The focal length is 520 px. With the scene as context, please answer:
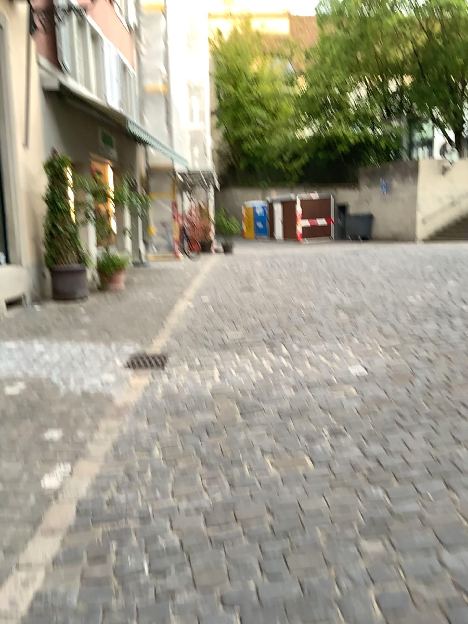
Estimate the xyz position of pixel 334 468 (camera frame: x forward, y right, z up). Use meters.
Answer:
(2.79, 0.53, -0.85)

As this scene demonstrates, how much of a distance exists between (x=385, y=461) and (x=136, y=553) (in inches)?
54.5

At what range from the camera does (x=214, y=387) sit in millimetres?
4156

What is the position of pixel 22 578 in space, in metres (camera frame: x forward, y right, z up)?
(2.12, -0.87, -1.09)

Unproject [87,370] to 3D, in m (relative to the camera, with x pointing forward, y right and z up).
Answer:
(4.52, -1.28, -0.53)

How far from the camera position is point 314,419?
11.2ft

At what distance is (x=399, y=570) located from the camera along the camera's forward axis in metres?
2.02

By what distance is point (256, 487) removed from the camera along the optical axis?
8.73 feet

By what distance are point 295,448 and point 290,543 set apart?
85 cm

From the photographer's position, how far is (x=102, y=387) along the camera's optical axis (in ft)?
13.7

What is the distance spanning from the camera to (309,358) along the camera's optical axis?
15.5ft

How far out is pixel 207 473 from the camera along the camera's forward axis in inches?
112

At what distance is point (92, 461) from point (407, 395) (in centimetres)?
217

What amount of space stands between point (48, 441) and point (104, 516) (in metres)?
0.95

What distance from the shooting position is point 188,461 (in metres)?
2.99

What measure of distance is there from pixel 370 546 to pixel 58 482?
5.40ft

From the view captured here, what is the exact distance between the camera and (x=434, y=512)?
2.35 metres
